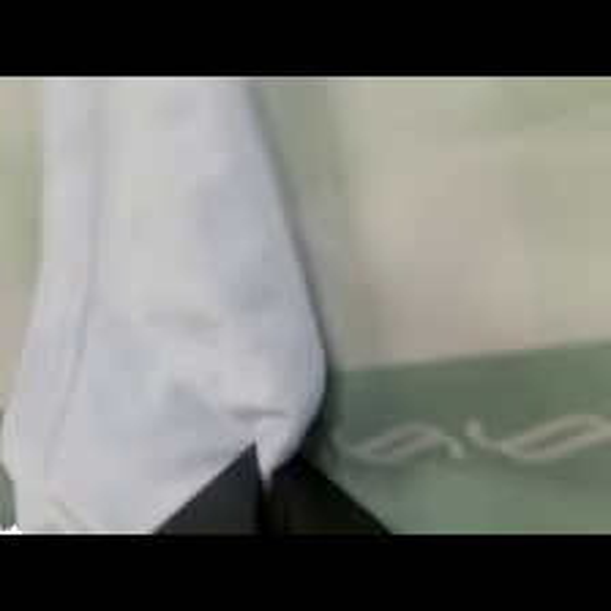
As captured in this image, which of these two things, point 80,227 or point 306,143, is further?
point 80,227

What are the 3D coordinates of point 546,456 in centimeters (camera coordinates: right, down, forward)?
(5.5, 2.3, 12.2)

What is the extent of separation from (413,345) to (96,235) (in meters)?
0.095

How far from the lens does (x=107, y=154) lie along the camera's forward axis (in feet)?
0.532

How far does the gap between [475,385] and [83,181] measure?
116 millimetres

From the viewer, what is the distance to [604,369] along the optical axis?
10.9 cm

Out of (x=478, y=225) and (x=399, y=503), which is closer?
(x=478, y=225)

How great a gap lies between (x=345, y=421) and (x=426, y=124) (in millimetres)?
69

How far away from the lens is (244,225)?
14.2cm

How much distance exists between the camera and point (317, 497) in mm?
149

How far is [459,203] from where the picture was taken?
0.368 ft

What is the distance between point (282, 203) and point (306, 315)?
2.5 cm

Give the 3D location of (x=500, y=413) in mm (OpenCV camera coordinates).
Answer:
(47, 14, 124)

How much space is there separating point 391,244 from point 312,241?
0.74 inches

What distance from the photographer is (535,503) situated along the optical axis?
12.7 centimetres

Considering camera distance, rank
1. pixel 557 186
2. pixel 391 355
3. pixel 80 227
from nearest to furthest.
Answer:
pixel 557 186 → pixel 391 355 → pixel 80 227

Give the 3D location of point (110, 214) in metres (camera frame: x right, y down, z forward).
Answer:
(-0.042, -0.034, 0.168)

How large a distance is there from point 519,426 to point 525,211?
4.3 cm

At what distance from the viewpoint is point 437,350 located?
0.127 m

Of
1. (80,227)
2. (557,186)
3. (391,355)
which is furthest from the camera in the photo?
(80,227)

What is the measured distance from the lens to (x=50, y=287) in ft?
0.634

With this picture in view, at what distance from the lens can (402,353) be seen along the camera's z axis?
13.2 cm

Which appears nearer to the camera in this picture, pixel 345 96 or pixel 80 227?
pixel 345 96
